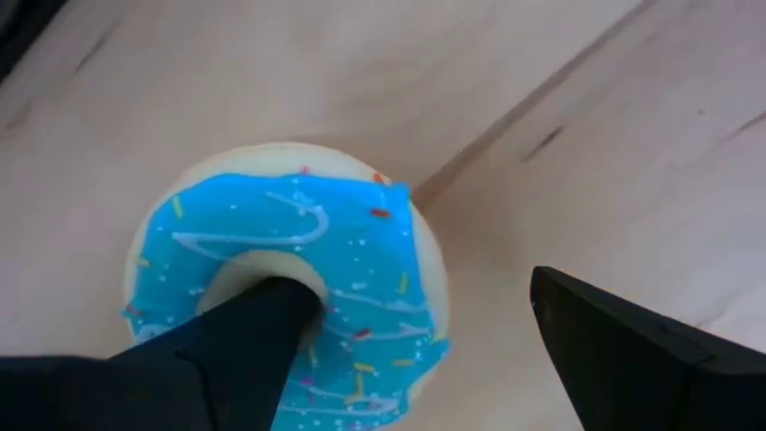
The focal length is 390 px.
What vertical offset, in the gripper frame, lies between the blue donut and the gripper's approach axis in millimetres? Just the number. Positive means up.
27
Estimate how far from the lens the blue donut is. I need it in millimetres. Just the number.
81
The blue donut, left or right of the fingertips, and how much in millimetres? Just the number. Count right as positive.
-20
